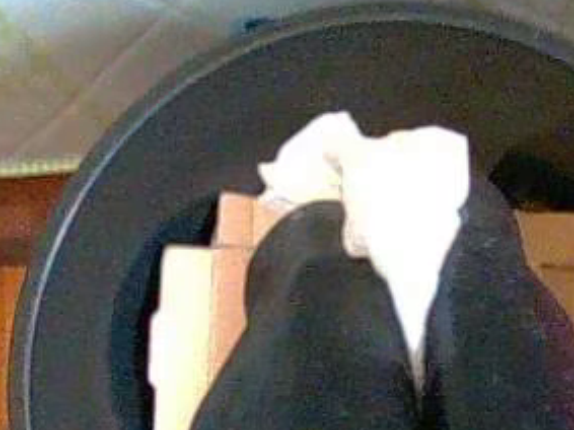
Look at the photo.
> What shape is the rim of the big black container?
The rim is round.
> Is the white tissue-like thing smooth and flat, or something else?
crumpled
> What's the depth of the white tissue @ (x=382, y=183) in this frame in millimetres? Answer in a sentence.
The camera sees the white tissue @ (x=382, y=183) at a depth of 71 mm.
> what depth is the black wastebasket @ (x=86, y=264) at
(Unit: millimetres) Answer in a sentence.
The distance between the lens and the black wastebasket @ (x=86, y=264) is 345 mm.
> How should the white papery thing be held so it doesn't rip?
pinch it gently, without tugging
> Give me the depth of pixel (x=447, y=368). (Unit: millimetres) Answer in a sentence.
The range from the camera to pixel (x=447, y=368) is 59 mm.
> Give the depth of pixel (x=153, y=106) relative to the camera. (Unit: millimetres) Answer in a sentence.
Pixel (x=153, y=106) is at a depth of 318 mm.
